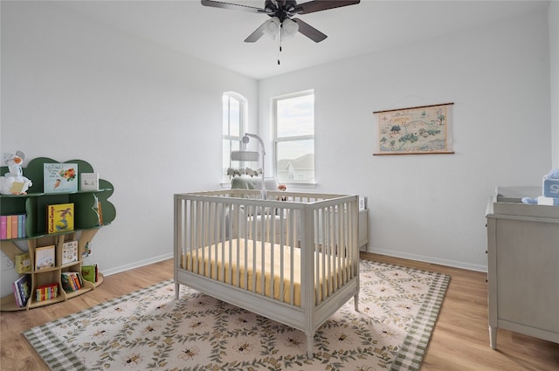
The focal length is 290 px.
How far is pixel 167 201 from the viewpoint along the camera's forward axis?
11.5ft

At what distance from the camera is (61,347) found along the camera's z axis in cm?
172

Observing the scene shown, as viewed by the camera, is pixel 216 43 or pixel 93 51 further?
pixel 216 43

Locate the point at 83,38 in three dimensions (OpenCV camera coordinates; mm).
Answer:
(-1860, -1392, 2771)

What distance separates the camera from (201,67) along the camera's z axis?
12.7ft

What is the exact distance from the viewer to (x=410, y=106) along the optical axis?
11.1ft

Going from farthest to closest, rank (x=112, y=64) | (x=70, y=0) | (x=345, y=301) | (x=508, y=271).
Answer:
(x=112, y=64) → (x=70, y=0) → (x=345, y=301) → (x=508, y=271)

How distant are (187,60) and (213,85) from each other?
0.47 metres

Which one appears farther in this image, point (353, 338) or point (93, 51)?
point (93, 51)

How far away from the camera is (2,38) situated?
7.56ft

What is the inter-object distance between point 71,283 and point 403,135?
144 inches

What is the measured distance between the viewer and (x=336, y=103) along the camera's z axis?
12.9 feet

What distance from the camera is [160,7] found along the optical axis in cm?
261

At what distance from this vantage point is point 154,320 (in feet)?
6.69

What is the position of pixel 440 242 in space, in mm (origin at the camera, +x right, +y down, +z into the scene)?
(1788, 630, 3242)

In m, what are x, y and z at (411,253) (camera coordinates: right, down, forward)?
(1.55, 0.80, 3.43)

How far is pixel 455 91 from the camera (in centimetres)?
311

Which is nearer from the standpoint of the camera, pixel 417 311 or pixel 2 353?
pixel 2 353

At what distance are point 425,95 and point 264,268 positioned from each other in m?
2.72

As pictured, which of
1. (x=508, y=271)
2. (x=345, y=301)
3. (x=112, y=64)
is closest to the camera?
(x=508, y=271)

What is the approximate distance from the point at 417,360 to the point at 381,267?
159cm

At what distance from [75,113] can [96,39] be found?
77 cm

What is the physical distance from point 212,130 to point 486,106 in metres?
3.22
